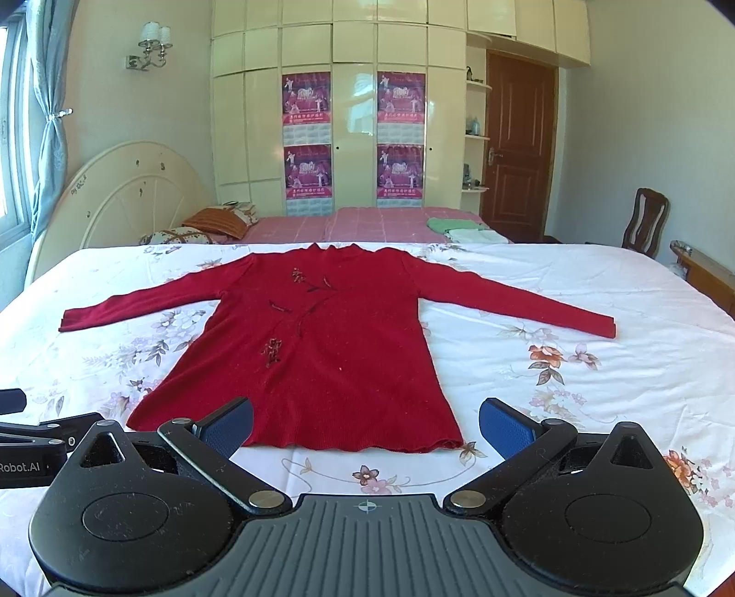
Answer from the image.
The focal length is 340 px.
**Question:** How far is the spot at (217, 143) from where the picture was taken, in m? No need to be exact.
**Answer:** 2.2 meters

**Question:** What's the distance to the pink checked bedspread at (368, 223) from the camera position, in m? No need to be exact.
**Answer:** 1.8 meters

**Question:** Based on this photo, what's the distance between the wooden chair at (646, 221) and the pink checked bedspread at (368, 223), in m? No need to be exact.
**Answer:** 1.8 meters

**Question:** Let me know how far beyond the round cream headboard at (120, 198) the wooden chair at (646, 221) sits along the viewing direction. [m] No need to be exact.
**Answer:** 0.4 meters

